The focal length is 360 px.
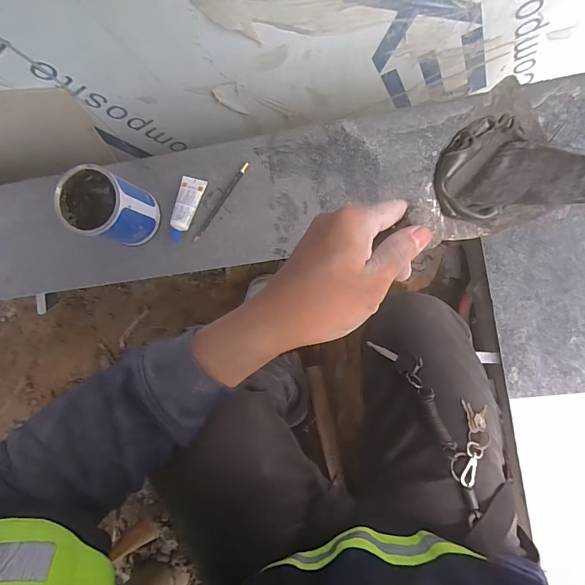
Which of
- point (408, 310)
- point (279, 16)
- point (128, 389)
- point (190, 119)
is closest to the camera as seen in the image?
point (128, 389)

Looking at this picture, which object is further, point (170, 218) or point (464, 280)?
point (464, 280)

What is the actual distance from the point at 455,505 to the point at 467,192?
364 mm

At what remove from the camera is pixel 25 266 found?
0.683 m

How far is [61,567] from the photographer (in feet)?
0.626

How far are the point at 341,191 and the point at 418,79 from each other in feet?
1.346

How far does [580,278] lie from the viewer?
55.4 centimetres

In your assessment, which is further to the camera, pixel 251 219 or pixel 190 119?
pixel 190 119

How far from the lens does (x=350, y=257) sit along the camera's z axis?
0.215 meters

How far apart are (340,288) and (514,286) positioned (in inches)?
18.50

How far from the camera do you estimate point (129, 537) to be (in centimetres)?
58.0

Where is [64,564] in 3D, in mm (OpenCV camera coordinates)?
(-121, 145, 194)

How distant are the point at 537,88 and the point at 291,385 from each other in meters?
0.597

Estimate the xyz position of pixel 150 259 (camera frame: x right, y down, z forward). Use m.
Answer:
(-0.249, -0.059, 0.640)

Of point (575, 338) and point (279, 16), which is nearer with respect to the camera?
point (575, 338)

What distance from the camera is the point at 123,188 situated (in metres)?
0.542

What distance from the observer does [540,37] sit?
2.421 feet

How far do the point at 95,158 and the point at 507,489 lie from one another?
3.282ft

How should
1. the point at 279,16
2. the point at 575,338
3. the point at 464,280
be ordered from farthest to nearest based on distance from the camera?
the point at 464,280, the point at 279,16, the point at 575,338

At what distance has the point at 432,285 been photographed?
0.727 meters

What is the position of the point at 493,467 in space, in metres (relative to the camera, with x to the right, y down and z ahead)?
(0.240, 0.209, 0.435)

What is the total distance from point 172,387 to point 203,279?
22.45 inches

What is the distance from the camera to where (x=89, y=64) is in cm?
66.5
